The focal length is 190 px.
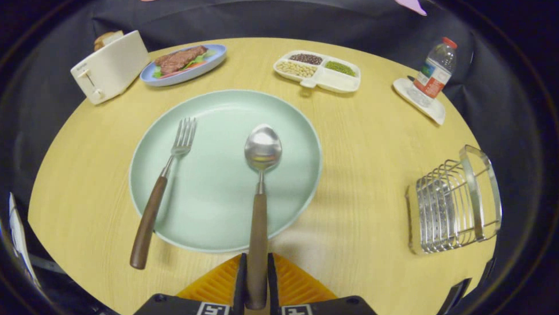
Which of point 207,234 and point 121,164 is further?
point 121,164

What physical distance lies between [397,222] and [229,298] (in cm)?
18.7

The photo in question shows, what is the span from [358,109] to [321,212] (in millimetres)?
202

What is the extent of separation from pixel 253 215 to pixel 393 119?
0.930 ft

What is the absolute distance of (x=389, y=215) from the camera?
168 millimetres

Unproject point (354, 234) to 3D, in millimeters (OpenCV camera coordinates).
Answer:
(75, 83, 155)

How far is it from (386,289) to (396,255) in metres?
0.046

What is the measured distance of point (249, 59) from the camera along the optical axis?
36.5cm

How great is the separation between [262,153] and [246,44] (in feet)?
1.502

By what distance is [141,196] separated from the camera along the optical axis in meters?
0.149

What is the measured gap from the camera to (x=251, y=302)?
77 millimetres

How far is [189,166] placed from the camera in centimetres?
18.6

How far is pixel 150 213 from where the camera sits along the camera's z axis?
0.397 feet

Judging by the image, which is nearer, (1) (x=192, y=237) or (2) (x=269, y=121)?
(1) (x=192, y=237)

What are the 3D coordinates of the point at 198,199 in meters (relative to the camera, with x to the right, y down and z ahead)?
(-0.079, 0.046, 0.164)

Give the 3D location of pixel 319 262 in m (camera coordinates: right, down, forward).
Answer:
(0.038, 0.106, 0.137)

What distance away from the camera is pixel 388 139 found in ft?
0.778

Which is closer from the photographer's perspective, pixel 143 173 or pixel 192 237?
pixel 192 237

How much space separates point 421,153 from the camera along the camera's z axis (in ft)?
0.747

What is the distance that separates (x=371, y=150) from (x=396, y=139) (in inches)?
2.42

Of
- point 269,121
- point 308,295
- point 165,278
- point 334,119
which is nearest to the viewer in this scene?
point 308,295

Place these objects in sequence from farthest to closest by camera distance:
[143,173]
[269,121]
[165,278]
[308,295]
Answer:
1. [269,121]
2. [143,173]
3. [165,278]
4. [308,295]

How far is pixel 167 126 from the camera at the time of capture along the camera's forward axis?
8.12 inches
